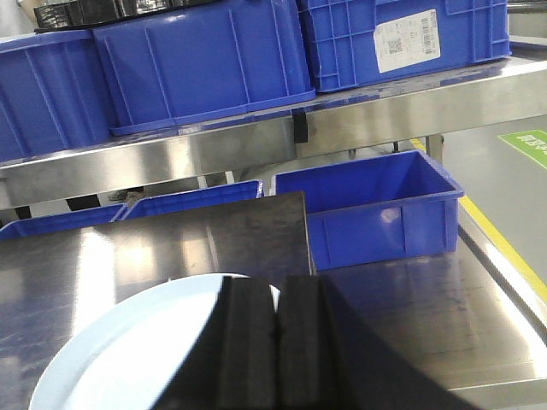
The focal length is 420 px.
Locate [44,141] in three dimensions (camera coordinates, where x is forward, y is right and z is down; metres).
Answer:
(0.625, -0.328, -0.072)

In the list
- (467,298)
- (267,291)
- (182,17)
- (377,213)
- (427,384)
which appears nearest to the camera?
(427,384)

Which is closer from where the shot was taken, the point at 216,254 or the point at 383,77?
the point at 216,254

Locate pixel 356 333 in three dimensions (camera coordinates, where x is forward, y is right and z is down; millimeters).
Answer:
(89, 17, 29)

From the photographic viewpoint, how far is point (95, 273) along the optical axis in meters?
0.46

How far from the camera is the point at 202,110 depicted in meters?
0.70

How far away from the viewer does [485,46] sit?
2.167ft

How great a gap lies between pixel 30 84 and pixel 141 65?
0.517ft

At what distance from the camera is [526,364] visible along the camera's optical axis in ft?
2.38

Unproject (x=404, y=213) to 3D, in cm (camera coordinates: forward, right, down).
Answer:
(103.7, 31.1, 5.2)

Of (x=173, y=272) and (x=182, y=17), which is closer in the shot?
(x=173, y=272)

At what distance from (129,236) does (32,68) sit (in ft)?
0.88

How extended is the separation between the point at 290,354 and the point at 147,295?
301 mm

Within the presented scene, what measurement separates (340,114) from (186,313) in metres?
0.31

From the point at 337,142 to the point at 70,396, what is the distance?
0.39 meters

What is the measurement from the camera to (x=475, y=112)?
1.717 feet

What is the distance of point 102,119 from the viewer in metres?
0.70

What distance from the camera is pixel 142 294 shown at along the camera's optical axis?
14.22 inches

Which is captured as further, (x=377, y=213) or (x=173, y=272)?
(x=377, y=213)

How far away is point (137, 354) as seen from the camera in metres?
0.32

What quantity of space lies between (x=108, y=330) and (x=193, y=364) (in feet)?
0.95

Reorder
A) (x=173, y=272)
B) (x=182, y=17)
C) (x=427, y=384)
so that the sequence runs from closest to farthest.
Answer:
(x=427, y=384), (x=173, y=272), (x=182, y=17)

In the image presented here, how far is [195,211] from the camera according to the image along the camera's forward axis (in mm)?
584
